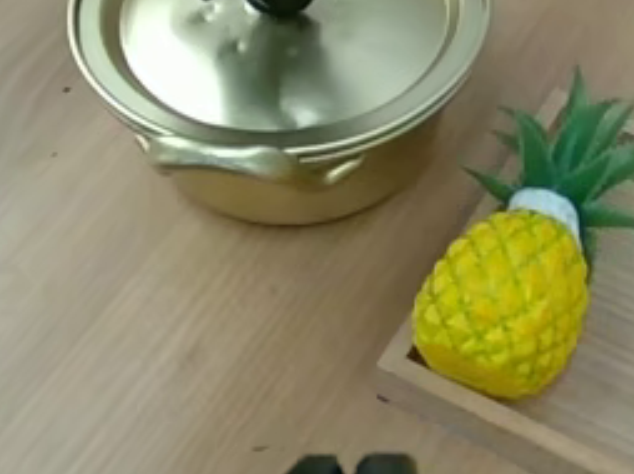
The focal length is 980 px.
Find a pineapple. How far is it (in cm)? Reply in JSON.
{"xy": [497, 313], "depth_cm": 32.5}
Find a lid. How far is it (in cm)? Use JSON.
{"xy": [343, 76], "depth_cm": 37.3}
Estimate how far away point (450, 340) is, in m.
0.329
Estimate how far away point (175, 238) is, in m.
0.415
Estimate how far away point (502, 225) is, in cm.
34.8
